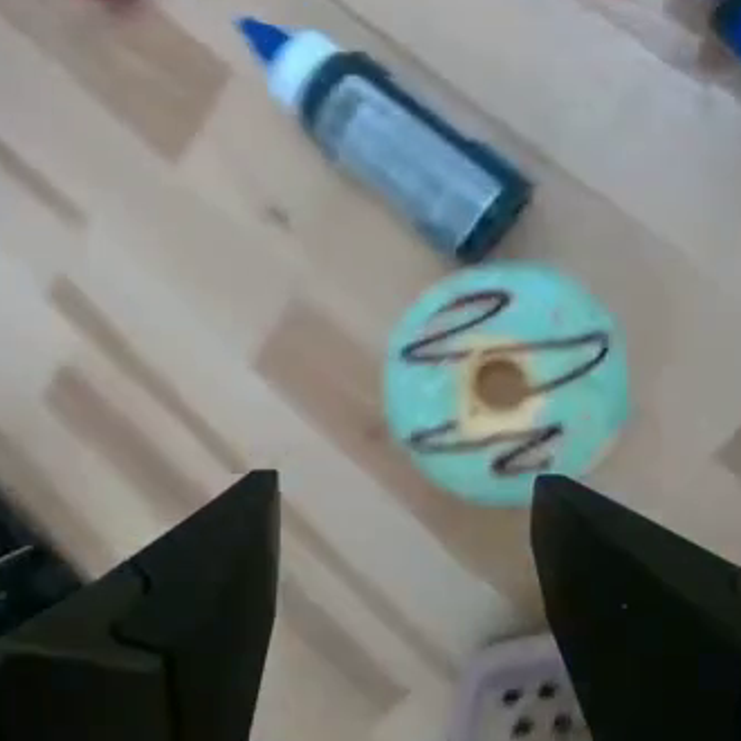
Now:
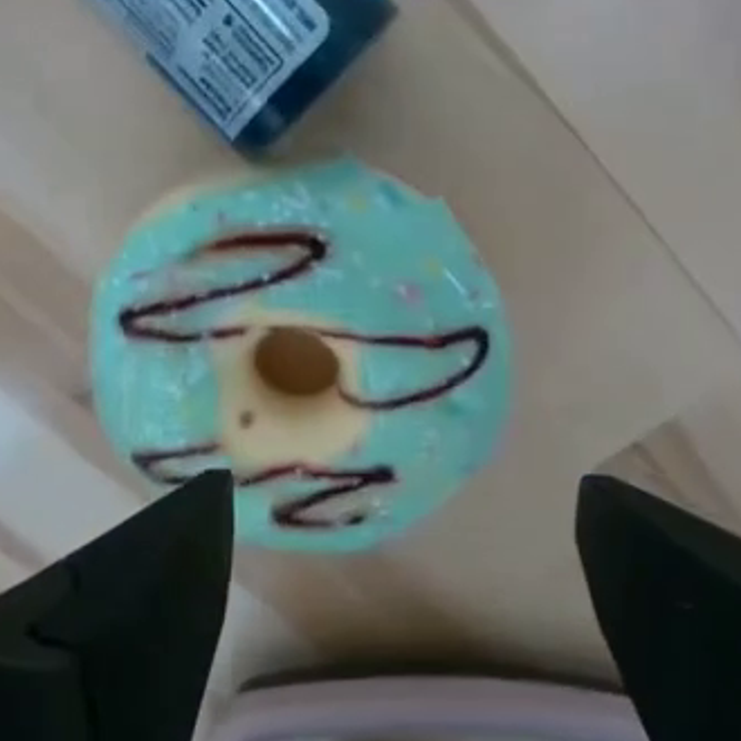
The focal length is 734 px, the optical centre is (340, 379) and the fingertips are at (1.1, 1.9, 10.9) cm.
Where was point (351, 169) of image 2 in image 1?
[523, 263]
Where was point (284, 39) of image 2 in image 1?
[477, 199]
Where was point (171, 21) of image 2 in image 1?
[428, 201]
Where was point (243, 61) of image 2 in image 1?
[459, 212]
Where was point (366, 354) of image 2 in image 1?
[537, 356]
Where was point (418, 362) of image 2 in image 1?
[567, 356]
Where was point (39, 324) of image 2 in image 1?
[352, 392]
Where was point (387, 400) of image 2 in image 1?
[552, 381]
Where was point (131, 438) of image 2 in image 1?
[410, 424]
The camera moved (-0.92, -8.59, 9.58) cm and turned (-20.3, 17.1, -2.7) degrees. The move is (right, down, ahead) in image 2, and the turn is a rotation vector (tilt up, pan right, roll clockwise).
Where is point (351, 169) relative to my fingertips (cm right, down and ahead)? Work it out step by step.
In image 1: (523, 263)
Lens distortion: small
Without the rotation = (523, 263) rotated by (20.3, -17.1, 2.7) degrees = (319, -20)
Disparity in y = -20 - 169 = -189 px
Pixels from centre = -20 - 379 = -399 px
Depth = (focal length * move down - pixels from centre * move ahead) / disparity = (734 * (-8.59) - (-399) * 9.58) / (-189) = (-6305.06 - (-3822.42)) / (-189) = -2482.64 / (-189) = 13.1 cm
Right of the camera = (x - centre x) * depth / focal length = (351 - 340) * 13.1 / 734 = 0.2 cm
Down from the camera = (y - centre y) * depth / focal length = (169 - 379) * 13.1 / 734 = -3.7 cm
Offset = (right, down, depth) - fingertips = (0.2, -3.7, 13.1) - (1.1, 1.9, 10.9) = (-0.9, -5.6, 2.2) cm
Between the fingers? no
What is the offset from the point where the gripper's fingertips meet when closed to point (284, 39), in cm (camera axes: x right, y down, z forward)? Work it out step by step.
In image 1: (477, 199)
Lens distortion: small
Without the rotation = (477, 199) rotated by (20.3, -17.1, 2.7) degrees = (275, -111)
Disparity in y = -111 - 39 = -150 px
Pixels from centre = -111 - 379 = -490 px
Depth = (focal length * move down - pixels from centre * move ahead) / disparity = (734 * (-8.59) - (-490) * 9.58) / (-150) = (-6305.06 - (-4694.2)) / (-150) = -1610.86 / (-150) = 10.7 cm
Right of the camera = (x - centre x) * depth / focal length = (284 - 340) * 10.7 / 734 = -0.8 cm
Down from the camera = (y - centre y) * depth / focal length = (39 - 379) * 10.7 / 734 = -5.0 cm
Offset = (right, down, depth) - fingertips = (-0.8, -5.0, 10.7) - (1.1, 1.9, 10.9) = (-1.9, -6.9, -0.2) cm
Between the fingers? no
